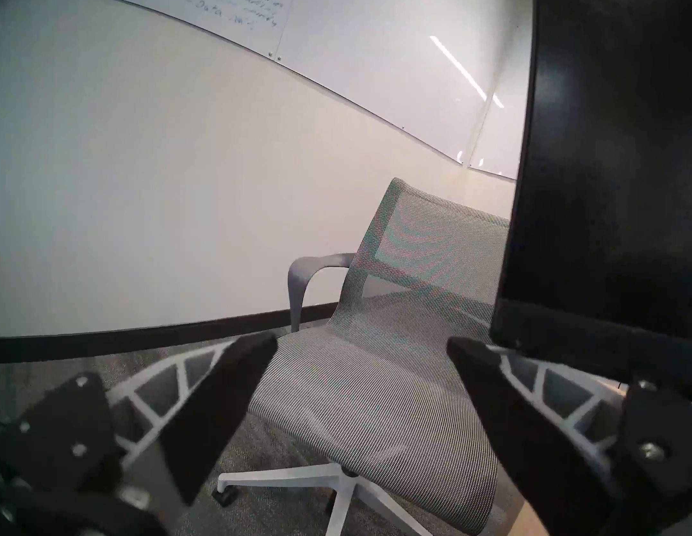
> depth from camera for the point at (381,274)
94.5 cm.
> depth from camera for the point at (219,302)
144.7 cm.
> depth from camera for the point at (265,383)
60.4 cm.
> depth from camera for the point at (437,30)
157.8 cm.
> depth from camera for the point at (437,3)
148.8 cm.
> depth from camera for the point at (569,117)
8.6 cm.
